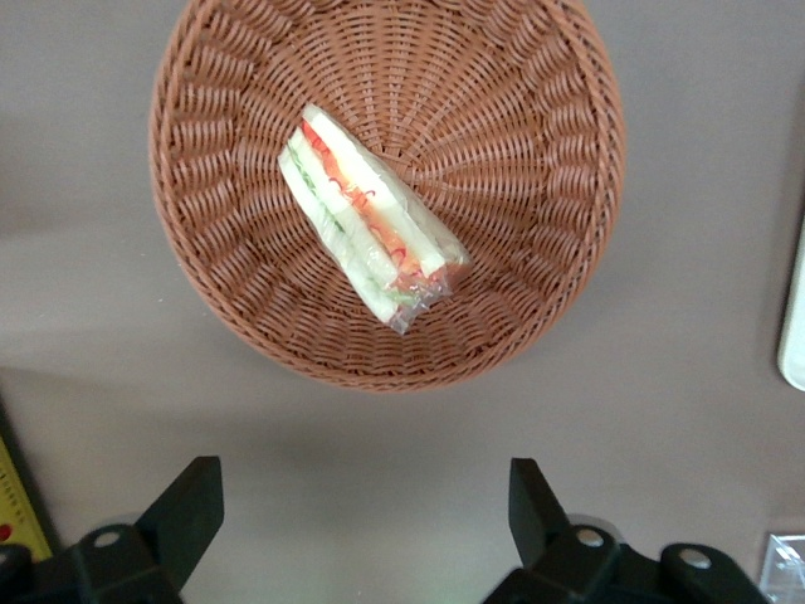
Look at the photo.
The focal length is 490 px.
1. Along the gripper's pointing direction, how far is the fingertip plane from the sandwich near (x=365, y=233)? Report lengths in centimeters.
11.4 centimeters
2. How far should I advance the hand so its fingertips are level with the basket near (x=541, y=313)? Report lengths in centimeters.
16.8 centimeters
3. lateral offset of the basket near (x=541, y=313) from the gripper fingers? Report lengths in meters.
Right 0.104 meters
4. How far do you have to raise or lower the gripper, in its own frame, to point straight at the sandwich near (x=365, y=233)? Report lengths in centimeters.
Up 7.5 centimeters
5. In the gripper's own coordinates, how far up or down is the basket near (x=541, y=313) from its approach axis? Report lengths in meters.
Up 0.021 meters
